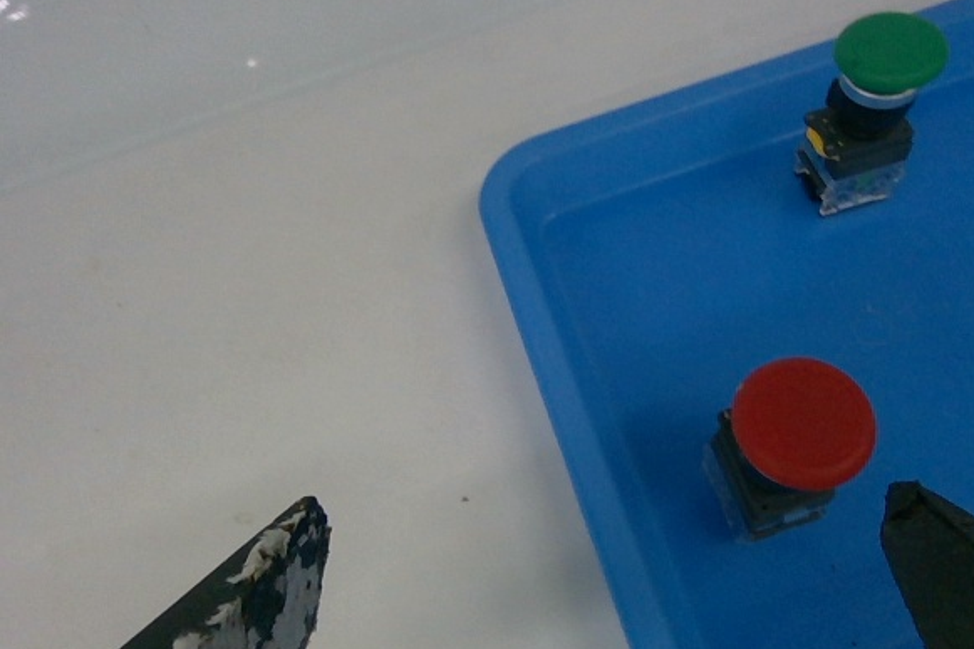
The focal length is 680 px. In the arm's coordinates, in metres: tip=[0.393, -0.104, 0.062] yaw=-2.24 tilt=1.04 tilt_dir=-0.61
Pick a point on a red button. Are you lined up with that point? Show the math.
Red button: pixel (803, 425)
Where the gripper would land if it went straight down: (631, 630)
Gap right in the picture ≈ 0.052 m
Gap up in the picture ≈ 0.046 m
Picture right, in the arm's axes = (cos(yaw), sin(yaw)) = (cos(-2.24), sin(-2.24)) = (-0.620, -0.784)
Picture up, in the arm's axes = (-sin(yaw), cos(yaw)) = (0.784, -0.620)
Move = gap right × picture right + gap up × picture up = 0.052 × (-0.620, -0.784) + 0.046 × (0.784, -0.620) = (0.004, -0.069) m
Target = tip + move = (0.393, -0.104) + (0.004, -0.069) = (0.397, -0.173) m
Length of the move = √(0.004² + (-0.069)²) = 0.069 m
Lined up (within 0.02 m)? 0.069 ≥ 0.02, so no
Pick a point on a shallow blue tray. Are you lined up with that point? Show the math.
Shallow blue tray: pixel (554, 383)
Where the gripper would land if it went straight down: (631, 630)
Gap right in the picture ≈ -0.022 m
Gap up in the picture ≈ 0.087 m
Picture right, in the arm's axes = (cos(yaw), sin(yaw)) = (cos(-2.24), sin(-2.24)) = (-0.620, -0.784)
Picture up, in the arm's axes = (-sin(yaw), cos(yaw)) = (0.784, -0.620)
Move = gap right × picture right + gap up × picture up = -0.022 × (-0.620, -0.784) + 0.087 × (0.784, -0.620) = (0.082, -0.037) m
Target = tip + move = (0.393, -0.104) + (0.082, -0.037) = (0.475, -0.141) m
Length of the move = √(0.082² + (-0.037)²) = 0.090 m
Lined up (within 0.02 m)? 0.090 ≥ 0.02, so no
